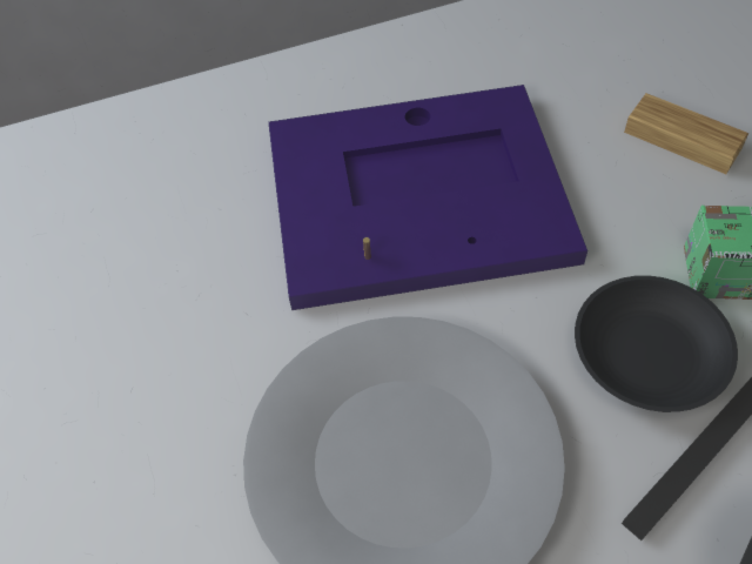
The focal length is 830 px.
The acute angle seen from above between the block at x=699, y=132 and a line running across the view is 35 degrees.
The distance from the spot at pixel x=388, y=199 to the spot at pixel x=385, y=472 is 192 mm.
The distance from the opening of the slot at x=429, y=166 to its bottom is 6 mm.
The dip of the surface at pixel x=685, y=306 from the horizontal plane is 43 degrees.
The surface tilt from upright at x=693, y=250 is 0 degrees.
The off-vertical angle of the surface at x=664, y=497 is 90 degrees.
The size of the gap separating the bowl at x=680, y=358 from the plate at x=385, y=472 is 28 mm.
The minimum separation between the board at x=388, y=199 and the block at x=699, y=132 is 62 mm.
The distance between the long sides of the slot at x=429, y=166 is 50 mm.
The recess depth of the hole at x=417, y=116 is 8 mm.
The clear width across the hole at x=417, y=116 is 18 mm.
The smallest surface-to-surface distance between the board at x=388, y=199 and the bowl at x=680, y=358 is 27 mm.
